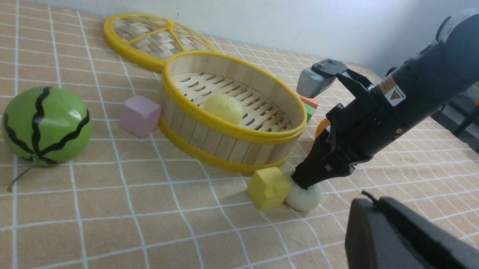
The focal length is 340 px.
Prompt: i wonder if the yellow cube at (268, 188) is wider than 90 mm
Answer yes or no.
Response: no

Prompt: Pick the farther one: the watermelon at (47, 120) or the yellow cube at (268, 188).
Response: My answer is the yellow cube.

